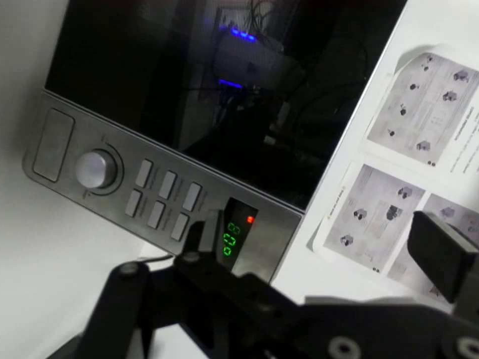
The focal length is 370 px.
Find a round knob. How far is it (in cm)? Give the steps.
Position in the image: (96, 166)
Edges: (76, 177), (115, 162)
Span in pixels = √((115 - 76)² + (177 - 162)²) = 42 px
True span ≈ 3.3 cm
Distance from the camera = focal length × true span / span in pixels = 370 × 3.3 / 42 = 29.1 cm
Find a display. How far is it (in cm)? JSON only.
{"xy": [240, 213], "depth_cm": 26.8}
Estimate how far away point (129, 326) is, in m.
0.086
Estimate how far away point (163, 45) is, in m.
0.268
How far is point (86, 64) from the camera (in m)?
0.287
